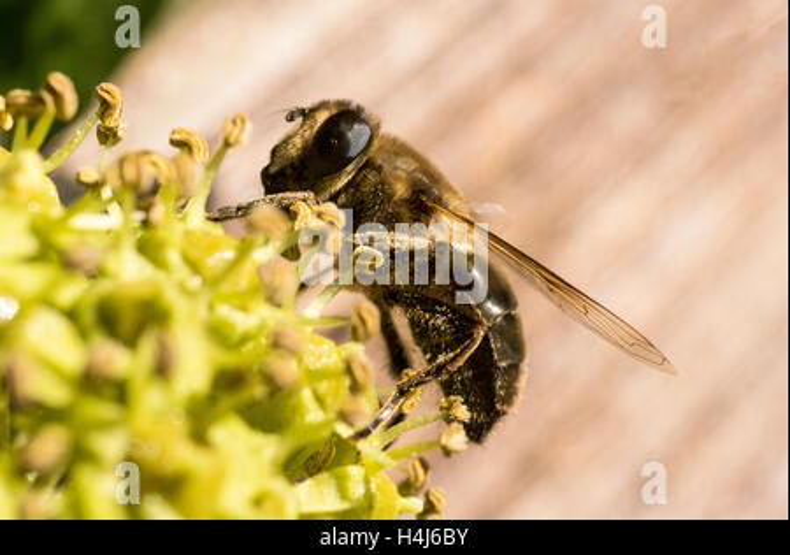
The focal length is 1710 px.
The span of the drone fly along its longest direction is 1.6 centimetres.
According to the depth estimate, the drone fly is 6.0 centimetres from the camera.
